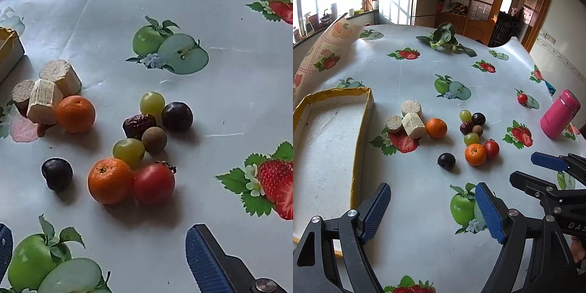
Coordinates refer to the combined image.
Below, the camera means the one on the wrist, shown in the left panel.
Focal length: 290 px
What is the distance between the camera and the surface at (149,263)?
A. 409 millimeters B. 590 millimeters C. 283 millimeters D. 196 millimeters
D. 196 millimeters
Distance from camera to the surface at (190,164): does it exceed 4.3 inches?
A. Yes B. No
A. Yes
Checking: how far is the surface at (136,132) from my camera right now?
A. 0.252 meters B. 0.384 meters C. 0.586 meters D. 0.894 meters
A. 0.252 meters
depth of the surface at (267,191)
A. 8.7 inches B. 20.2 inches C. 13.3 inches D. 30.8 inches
A. 8.7 inches
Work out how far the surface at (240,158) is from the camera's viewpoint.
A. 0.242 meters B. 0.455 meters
A. 0.242 meters
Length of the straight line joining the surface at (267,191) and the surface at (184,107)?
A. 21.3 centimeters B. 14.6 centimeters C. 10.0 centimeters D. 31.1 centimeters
C. 10.0 centimeters
